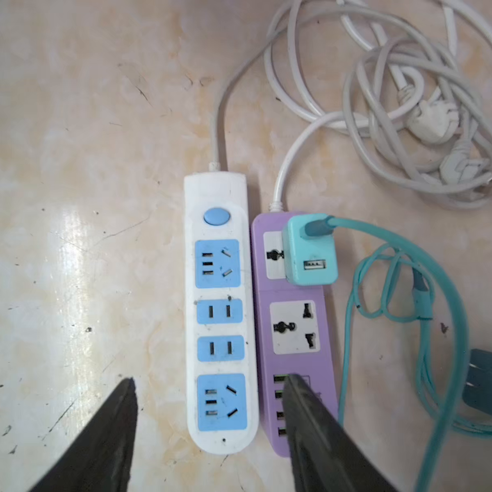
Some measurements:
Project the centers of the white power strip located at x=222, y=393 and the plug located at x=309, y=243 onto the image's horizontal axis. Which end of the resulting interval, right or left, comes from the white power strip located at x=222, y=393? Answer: Left.
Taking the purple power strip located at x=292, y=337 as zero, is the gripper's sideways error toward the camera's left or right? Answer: Left.
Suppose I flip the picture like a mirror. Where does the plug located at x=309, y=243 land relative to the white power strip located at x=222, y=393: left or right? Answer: Left.
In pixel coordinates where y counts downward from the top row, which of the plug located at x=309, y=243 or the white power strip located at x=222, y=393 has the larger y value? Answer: The white power strip.
